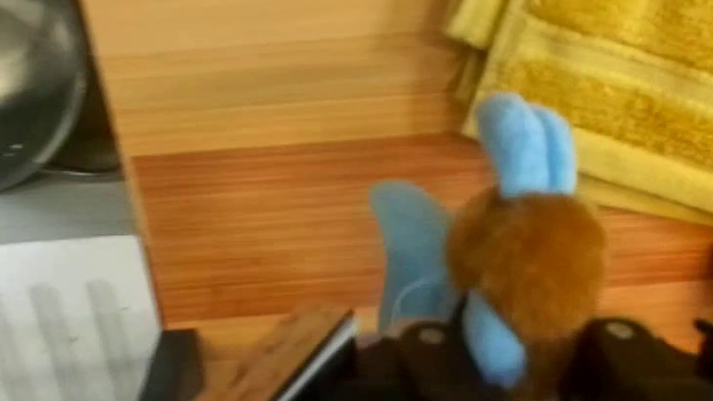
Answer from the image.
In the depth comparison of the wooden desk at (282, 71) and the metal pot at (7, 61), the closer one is the wooden desk.
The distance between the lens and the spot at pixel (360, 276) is 23.6 centimeters.
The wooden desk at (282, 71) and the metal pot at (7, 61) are 12.9 centimeters apart.
